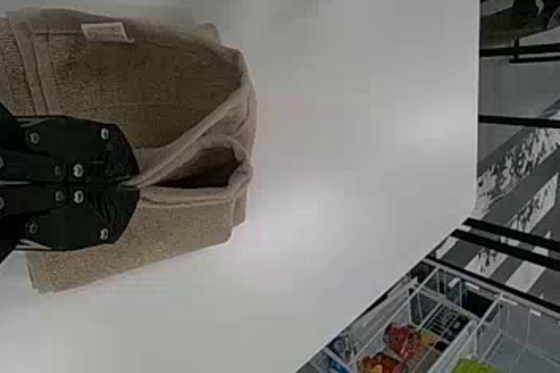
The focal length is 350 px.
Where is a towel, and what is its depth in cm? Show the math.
Pixel: (156, 81)
Endpoints: (103, 15), (159, 260)
Size in the image = √((159 - 103)² + (260 - 15)²) = 251 px
Physical size ≈ 19.8 cm
Depth = focal length · physical size / size in the image = 350 · 19.8 / 251 = 27.6 cm
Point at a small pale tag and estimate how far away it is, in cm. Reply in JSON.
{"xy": [107, 32], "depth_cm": 24.4}
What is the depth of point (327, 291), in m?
0.504
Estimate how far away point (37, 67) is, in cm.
23.8
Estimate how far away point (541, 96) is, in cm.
295.6
